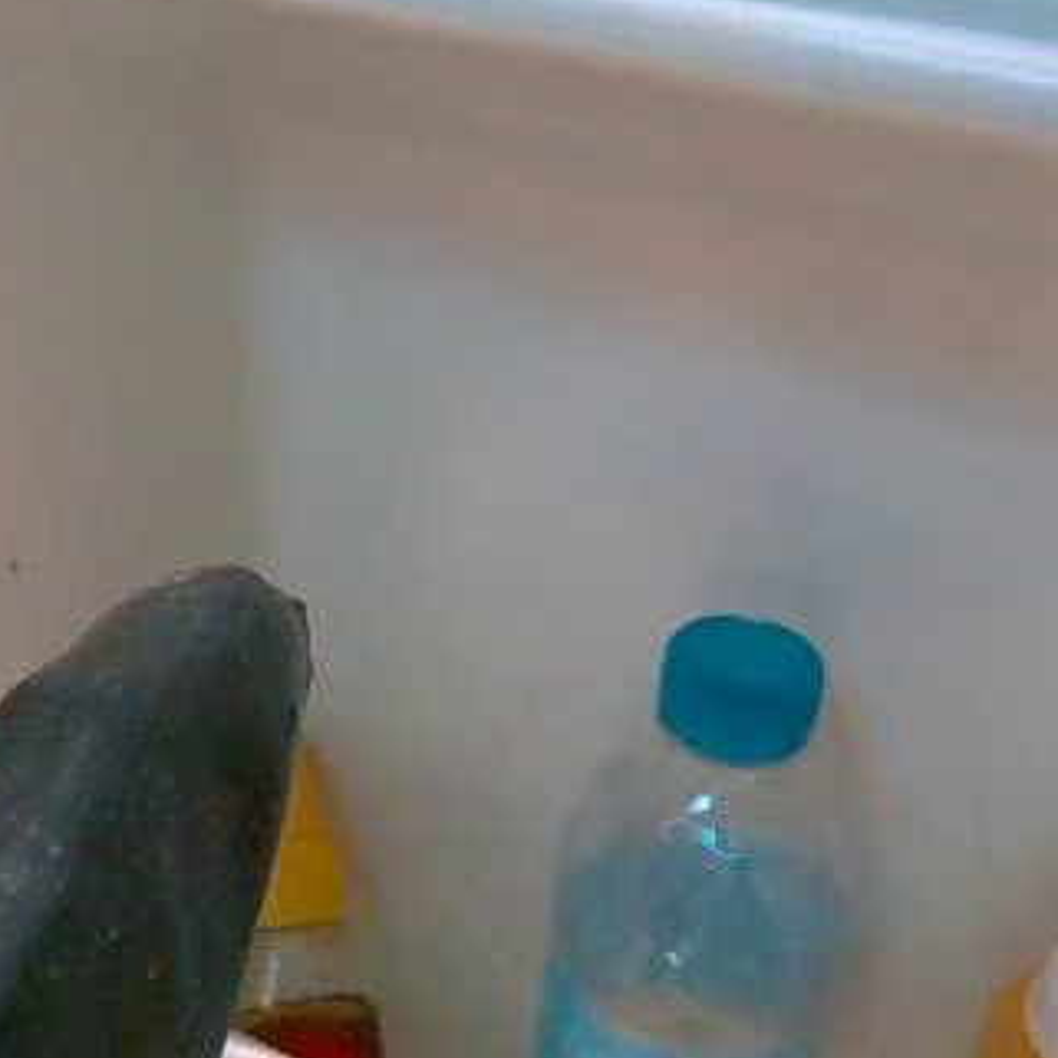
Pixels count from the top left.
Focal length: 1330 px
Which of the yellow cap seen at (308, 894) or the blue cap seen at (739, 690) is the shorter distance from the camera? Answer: blue cap
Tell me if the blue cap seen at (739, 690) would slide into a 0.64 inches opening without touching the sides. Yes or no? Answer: no
